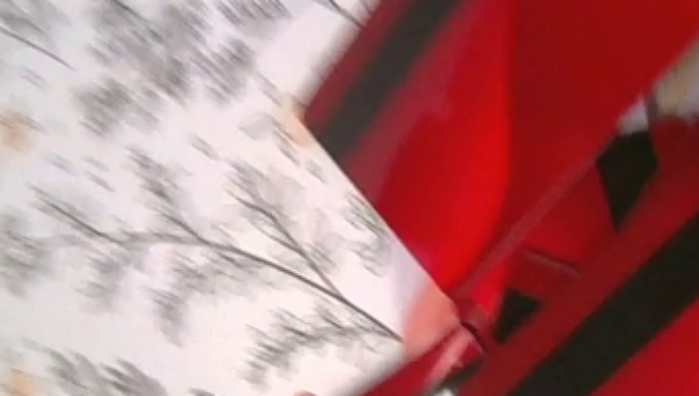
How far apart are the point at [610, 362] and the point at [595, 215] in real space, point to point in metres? Measured point to point, the point at [610, 362] and the point at [595, 215] are 0.026 meters apart.
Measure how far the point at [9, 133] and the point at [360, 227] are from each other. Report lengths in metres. The Euclidean distance from the point at [9, 133] to the point at [360, 227] measures 0.115 meters.
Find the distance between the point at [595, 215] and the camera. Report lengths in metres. Measured from the camera, the point at [595, 215] is 0.149 meters away.
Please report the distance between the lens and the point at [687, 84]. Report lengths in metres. From where the picture was taken, the point at [687, 84] is about 0.138 meters away.
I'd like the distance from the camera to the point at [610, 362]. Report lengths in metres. The distance between the lens and the point at [610, 362] is 0.147 meters.
